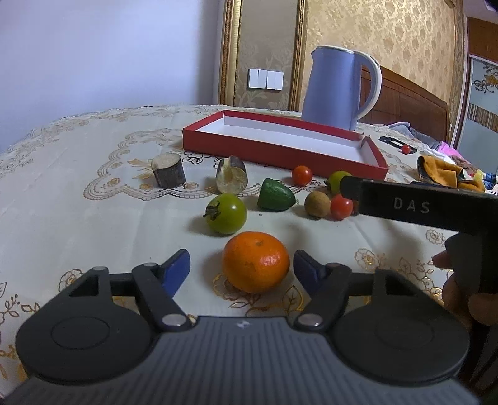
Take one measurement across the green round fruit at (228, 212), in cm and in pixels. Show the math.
Physical size ≈ 3.3 cm
Opposite edges: (210, 227), (242, 201)
Apparent size = √((242 − 210)² + (227 − 201)²) = 41 px
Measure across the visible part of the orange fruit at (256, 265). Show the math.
Physical size ≈ 4.0 cm
Opposite edges: (256, 231), (256, 293)
Apparent size = 293 − 231 = 62 px
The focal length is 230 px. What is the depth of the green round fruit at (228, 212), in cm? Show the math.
Depth = focal length × physical size / apparent size = 230 × 3.3 / 41 = 18.5 cm
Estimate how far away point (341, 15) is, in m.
0.937
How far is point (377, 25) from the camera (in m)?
1.020
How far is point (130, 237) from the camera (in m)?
0.179
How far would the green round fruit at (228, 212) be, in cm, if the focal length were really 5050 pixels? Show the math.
Depth = focal length × physical size / apparent size = 5050 × 3.3 / 41 = 406.5 cm
